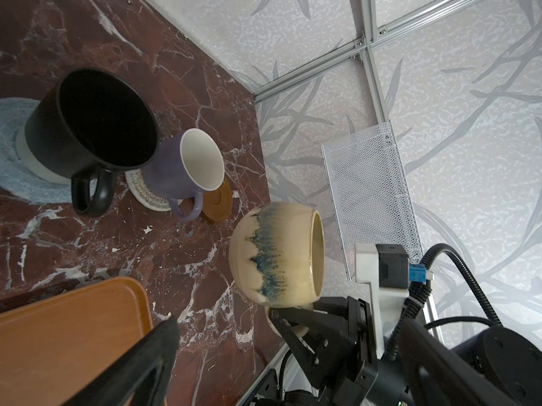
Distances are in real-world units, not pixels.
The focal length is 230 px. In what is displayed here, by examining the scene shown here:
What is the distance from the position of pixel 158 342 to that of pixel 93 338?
252 mm

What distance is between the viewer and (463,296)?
53.5 cm

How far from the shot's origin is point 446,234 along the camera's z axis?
55.6 centimetres

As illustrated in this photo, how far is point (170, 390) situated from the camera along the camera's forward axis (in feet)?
1.072

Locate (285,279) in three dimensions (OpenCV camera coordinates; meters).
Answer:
(0.013, 0.061, 0.193)

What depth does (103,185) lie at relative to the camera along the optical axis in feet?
0.714

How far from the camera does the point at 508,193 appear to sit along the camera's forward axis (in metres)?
0.500

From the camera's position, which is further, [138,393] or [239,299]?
[239,299]

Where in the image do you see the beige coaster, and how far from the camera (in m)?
[139, 191], 0.343 m

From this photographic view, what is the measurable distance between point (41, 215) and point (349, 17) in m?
0.718

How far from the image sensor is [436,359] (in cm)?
6.8

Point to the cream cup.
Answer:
(273, 253)

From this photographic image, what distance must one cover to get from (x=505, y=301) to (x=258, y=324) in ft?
1.918

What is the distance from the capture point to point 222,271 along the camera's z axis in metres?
0.463

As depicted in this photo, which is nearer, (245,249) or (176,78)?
(245,249)

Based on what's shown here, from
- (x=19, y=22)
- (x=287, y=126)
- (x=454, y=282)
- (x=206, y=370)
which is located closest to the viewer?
(x=19, y=22)

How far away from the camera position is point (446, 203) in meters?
0.558

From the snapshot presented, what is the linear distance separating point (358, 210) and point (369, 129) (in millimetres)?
213

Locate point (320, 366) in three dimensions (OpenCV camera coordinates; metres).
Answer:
(0.048, 0.146, 0.215)
